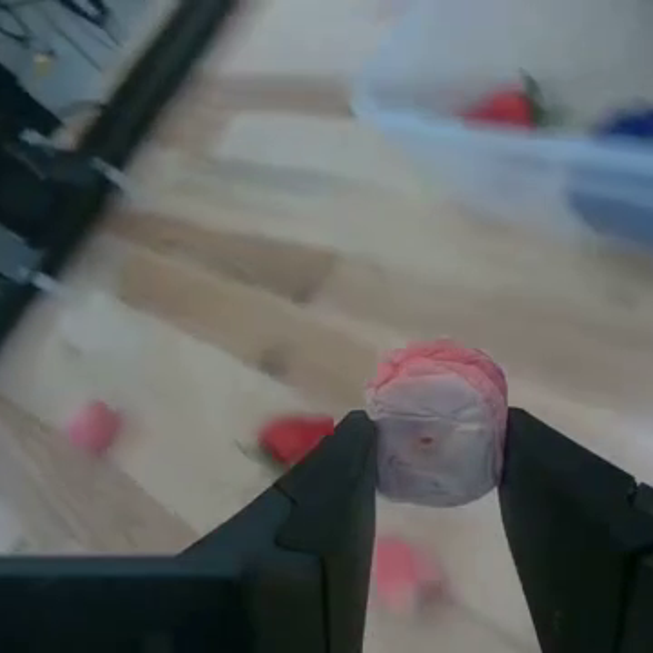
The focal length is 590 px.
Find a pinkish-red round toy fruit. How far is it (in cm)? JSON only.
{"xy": [436, 423], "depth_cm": 10.0}
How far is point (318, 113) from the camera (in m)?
0.41
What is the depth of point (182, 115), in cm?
51.1
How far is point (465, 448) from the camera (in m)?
0.10
